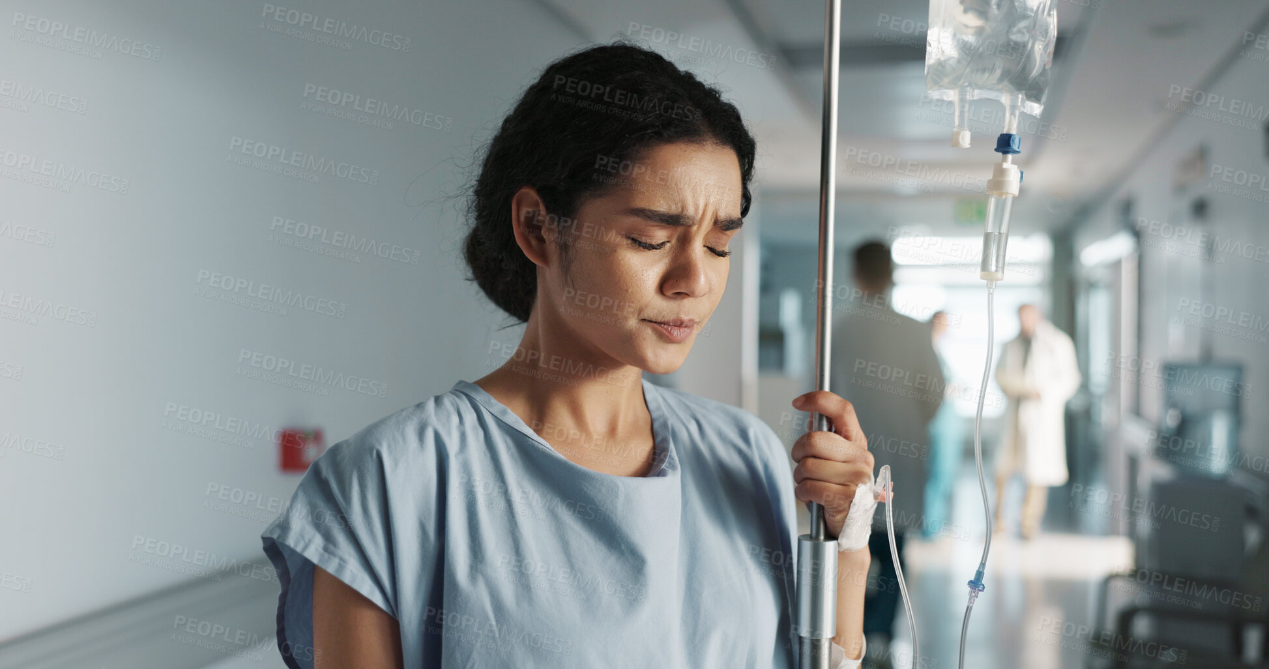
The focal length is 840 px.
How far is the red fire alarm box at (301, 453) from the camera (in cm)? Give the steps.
Edge pixels: (277, 448), (324, 448)
True size ≈ 11.4 cm
Size in pixels = 324 - 277 = 47 px
Depth = focal length · true size / size in pixels = 840 · 11.4 / 47 = 203.7 cm
